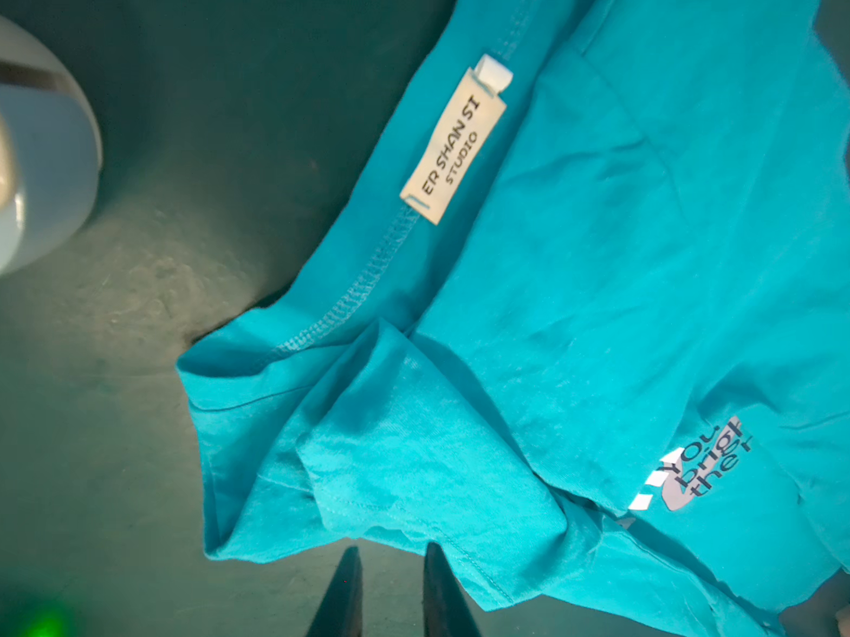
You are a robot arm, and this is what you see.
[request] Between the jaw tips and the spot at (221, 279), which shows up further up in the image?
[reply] the spot at (221, 279)
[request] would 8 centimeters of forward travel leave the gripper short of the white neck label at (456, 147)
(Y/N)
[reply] N
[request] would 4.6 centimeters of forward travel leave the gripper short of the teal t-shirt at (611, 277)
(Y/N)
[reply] Y
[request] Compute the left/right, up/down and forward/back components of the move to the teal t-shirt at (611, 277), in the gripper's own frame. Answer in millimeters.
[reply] 85 millimeters to the right, 42 millimeters up, 72 millimeters forward
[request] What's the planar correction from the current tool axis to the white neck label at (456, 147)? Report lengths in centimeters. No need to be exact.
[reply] 2 centimeters to the right, 8 centimeters up
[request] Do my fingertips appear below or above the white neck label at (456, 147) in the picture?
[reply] below
